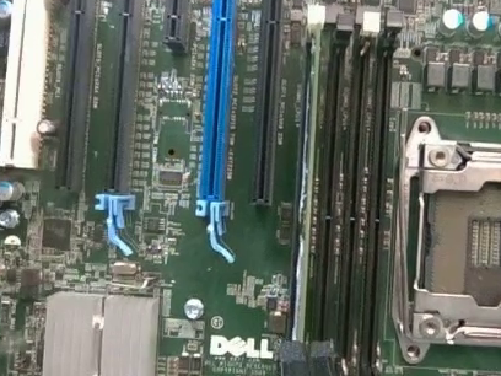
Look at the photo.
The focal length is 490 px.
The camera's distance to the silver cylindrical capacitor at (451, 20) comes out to 20.0 centimeters.
